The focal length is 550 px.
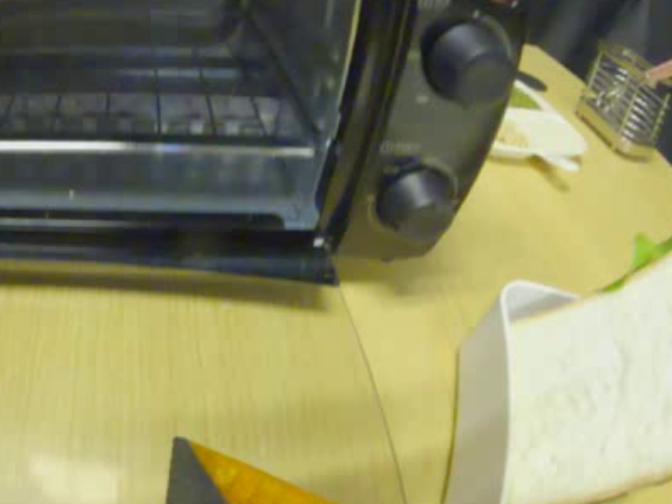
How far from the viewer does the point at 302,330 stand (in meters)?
0.26

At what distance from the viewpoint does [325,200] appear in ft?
0.77

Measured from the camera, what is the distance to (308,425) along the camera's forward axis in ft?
0.74

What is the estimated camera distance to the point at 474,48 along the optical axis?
0.17m

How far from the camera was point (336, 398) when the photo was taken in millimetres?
239

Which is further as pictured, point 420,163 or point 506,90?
point 420,163

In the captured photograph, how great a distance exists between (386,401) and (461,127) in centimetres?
13.4

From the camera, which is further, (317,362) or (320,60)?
(317,362)

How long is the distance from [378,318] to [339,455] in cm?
8.4

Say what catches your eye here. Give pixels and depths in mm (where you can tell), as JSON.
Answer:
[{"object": "white-bread sandwich", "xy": [627, 388]}, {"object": "wire basket", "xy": [625, 97]}, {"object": "white dish", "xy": [483, 405], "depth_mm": 220}, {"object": "black toaster oven", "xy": [77, 66]}]

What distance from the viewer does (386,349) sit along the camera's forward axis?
268 mm

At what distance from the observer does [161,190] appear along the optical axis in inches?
9.25

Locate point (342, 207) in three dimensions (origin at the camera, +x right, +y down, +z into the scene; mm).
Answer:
(3, -21, 237)

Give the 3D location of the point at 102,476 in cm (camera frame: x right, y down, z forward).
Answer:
(-7.8, 9.7, 17.8)

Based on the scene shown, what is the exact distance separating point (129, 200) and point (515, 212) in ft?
0.91

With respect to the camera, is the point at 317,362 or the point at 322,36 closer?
the point at 322,36

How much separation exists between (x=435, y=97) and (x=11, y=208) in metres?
0.18

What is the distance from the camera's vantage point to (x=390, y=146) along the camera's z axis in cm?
21.5
